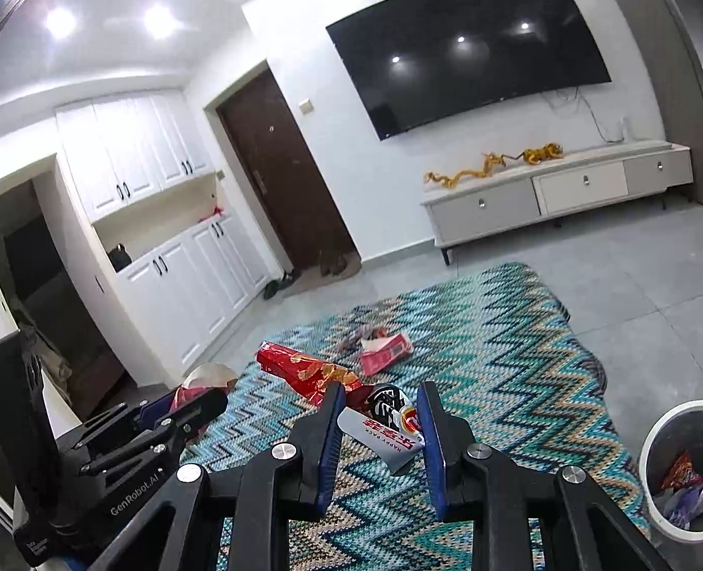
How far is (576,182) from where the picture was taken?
4.426 ft

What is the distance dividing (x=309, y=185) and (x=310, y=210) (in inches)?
9.56

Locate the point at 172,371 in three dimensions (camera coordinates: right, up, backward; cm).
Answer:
(-127.7, -57.4, -192.1)

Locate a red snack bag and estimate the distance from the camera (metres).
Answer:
(308, 373), 0.143 metres

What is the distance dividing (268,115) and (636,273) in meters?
2.987

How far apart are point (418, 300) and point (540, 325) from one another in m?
0.250

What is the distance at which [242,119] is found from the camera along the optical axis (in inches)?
104.88

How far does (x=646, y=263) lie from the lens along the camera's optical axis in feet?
3.040

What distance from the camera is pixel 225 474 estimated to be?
2.72 inches

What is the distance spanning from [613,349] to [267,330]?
6.929ft

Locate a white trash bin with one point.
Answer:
(649, 458)

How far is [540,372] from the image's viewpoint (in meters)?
0.287

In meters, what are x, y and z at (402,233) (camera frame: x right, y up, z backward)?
(0.341, 0.360, -2.130)

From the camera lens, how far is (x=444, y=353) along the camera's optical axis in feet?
1.319

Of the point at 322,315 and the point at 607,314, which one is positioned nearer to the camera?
the point at 607,314

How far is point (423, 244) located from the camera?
2119 mm

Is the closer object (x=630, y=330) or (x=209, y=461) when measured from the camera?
(x=209, y=461)

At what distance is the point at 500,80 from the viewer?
1408 millimetres

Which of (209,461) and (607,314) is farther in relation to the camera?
(607,314)
